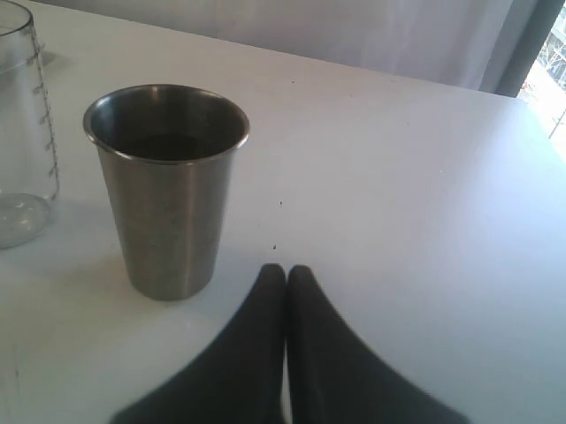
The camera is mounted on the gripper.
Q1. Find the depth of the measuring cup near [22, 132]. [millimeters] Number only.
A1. 279

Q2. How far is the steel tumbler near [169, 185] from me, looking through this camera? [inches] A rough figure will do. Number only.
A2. 9

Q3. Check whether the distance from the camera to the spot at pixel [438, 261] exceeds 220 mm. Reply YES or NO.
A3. YES

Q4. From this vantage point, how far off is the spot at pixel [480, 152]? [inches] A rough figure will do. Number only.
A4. 21

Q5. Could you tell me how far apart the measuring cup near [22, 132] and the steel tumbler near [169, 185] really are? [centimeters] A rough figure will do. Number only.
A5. 13

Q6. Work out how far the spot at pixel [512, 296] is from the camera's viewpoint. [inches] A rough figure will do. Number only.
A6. 13

